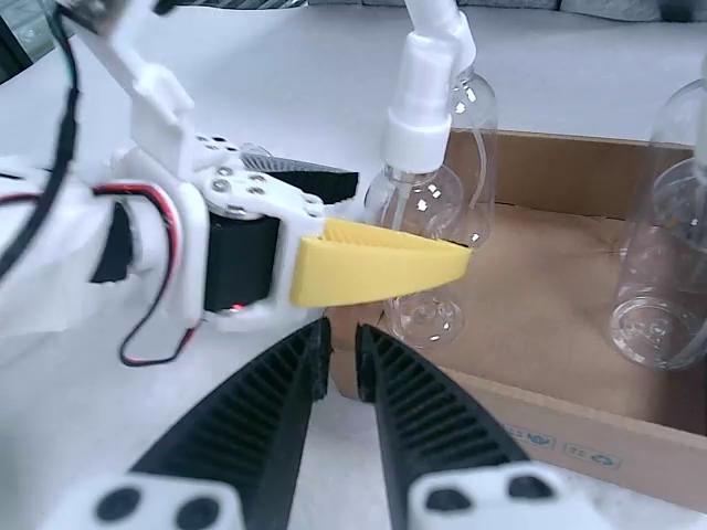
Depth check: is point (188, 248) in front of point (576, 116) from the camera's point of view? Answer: yep
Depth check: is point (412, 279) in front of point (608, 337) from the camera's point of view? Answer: yep
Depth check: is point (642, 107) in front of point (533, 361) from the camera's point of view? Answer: nope
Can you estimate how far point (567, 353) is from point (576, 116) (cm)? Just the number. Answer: 16.7
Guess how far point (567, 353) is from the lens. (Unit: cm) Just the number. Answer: 23.1
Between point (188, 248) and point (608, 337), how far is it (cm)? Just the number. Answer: 19.1
